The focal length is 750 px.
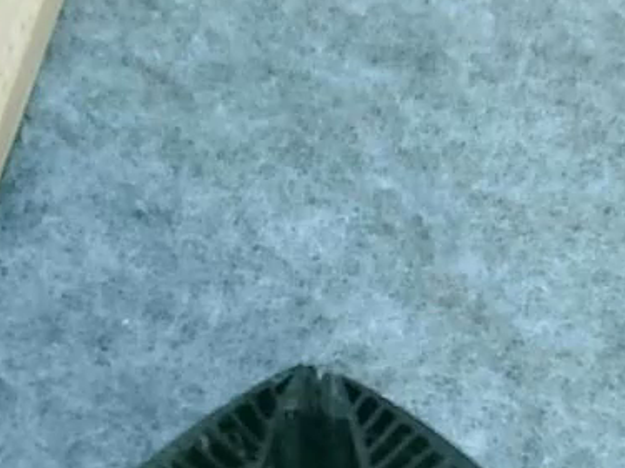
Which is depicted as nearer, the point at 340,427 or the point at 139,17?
the point at 340,427

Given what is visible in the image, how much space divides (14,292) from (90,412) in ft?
0.089

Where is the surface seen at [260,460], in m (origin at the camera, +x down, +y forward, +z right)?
(0.030, 0.101, -0.007)

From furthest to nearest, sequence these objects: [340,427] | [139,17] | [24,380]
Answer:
[139,17] → [24,380] → [340,427]

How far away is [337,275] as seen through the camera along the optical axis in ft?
0.492

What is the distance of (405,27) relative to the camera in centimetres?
16.5

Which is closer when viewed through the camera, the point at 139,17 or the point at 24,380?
the point at 24,380

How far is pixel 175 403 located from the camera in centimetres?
14.2

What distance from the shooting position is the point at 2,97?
14.8cm

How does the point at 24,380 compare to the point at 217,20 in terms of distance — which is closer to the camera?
the point at 24,380

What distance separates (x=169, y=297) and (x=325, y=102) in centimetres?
5.2

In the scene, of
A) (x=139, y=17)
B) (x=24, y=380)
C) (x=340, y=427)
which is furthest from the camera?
(x=139, y=17)

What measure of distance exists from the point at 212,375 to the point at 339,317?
0.027 meters

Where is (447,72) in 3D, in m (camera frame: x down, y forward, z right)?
(-0.035, 0.163, 0.029)

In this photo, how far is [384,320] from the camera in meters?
0.148

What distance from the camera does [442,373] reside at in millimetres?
146

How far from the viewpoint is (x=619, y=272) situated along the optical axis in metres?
0.153

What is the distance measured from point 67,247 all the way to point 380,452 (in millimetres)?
78

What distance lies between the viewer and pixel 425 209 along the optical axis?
154mm

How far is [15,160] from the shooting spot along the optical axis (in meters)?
0.153

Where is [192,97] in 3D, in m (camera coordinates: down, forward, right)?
(-0.028, 0.158, -0.025)

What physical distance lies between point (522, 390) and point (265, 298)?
5.4 cm
